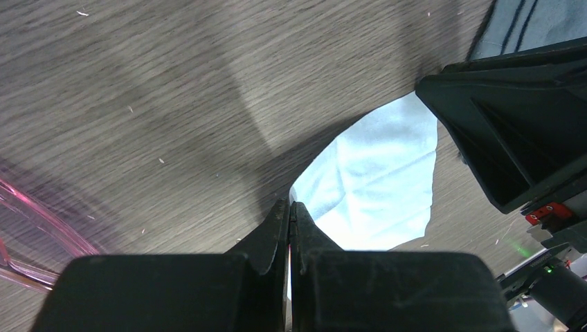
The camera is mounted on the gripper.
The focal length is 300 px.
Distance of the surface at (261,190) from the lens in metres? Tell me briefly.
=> Depth: 0.170 m.
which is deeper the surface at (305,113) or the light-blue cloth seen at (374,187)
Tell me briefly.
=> The light-blue cloth seen at (374,187) is farther.
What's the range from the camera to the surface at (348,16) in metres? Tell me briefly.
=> Approximately 0.137 m.
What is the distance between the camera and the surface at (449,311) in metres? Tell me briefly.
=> 0.030 m, roughly.
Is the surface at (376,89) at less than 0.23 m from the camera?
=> yes
